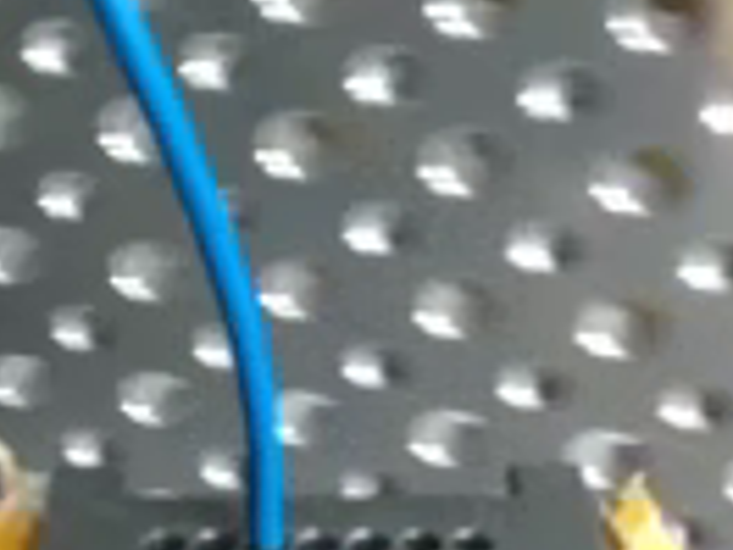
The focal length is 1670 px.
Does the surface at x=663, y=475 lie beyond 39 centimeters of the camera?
No

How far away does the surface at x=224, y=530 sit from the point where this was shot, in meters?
0.121 meters

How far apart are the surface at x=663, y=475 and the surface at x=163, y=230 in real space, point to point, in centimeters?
7.0 centimeters

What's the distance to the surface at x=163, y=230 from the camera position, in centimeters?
21.0 centimeters

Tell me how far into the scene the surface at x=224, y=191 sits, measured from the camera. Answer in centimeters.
20.6 centimeters

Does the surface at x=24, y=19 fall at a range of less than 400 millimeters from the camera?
Yes

